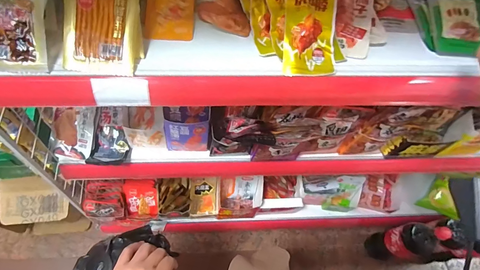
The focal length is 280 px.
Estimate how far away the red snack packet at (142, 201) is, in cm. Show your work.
Edges: (141, 179), (141, 218)
Actual size ~ 10.9 cm
Size in pixels = 218 - 179 = 39 px
Depth = focal length * actual size / size in pixels = 280 * 10.9 / 39 = 78.3 cm
